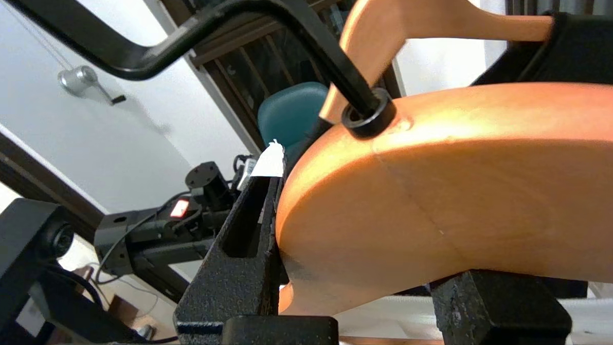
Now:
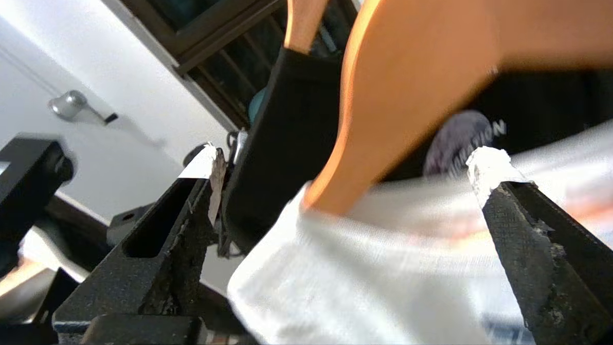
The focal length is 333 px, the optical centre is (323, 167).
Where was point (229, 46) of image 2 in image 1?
[249, 44]
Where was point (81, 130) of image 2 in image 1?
[87, 107]
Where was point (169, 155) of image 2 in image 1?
[172, 143]
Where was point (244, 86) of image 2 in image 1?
[258, 86]
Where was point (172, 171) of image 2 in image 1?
[174, 161]
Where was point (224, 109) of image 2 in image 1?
[234, 105]
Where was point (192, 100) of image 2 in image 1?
[204, 92]
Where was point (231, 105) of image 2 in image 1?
[240, 102]
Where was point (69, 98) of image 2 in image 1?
[80, 74]
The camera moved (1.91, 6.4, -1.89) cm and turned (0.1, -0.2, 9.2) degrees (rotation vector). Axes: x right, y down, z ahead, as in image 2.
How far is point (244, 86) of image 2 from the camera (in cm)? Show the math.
In image 1: (258, 86)
Lens distortion: small
Without the rotation = (258, 86) rotated by (-0.1, 0.2, -9.2) degrees = (247, 98)
Parallax in y = 98 - 86 = 12 px
Pixels from centre = 98 - 167 = -69 px
Depth = (focal length * move down - pixels from centre * move ahead) / parallax = (333 * 6.4 - (-69) * (-1.89)) / 12 = (2131.2 - 130.41) / 12 = 2000.79 / 12 = 166.7 cm
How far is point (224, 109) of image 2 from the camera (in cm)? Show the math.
In image 1: (234, 105)
Lens distortion: small
Without the rotation = (234, 105) rotated by (-0.1, 0.2, -9.2) degrees = (227, 121)
Parallax in y = 121 - 109 = 12 px
Pixels from centre = 121 - 167 = -46 px
Depth = (focal length * move down - pixels from centre * move ahead) / parallax = (333 * 6.4 - (-46) * (-1.89)) / 12 = (2131.2 - 86.94) / 12 = 2044.26 / 12 = 170.4 cm
